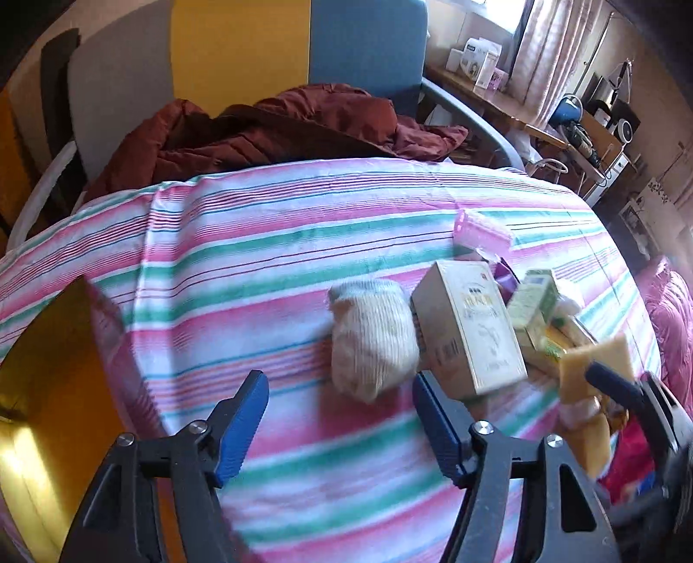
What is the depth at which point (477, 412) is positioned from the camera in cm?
18.2

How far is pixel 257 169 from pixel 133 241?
0.16m

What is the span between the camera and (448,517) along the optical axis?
13.8 cm

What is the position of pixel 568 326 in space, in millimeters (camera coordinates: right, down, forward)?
(248, 26, 211)

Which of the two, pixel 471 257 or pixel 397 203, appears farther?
pixel 397 203

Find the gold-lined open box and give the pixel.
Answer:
[48,390]

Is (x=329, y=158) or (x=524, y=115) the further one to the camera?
(x=524, y=115)

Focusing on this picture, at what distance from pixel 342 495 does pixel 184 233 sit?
26.5 cm

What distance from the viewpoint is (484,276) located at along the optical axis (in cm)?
18.3

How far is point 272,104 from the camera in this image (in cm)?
32.4

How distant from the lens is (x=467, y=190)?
0.32 m

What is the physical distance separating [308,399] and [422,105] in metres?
1.25

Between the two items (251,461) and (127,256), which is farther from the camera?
(127,256)

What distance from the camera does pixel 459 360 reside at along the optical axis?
0.16 metres

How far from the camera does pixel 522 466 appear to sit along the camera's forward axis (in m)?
0.06

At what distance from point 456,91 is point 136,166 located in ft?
3.40

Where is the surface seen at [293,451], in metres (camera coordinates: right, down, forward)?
(-0.031, 0.097, 0.154)

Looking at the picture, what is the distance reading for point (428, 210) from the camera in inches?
10.98
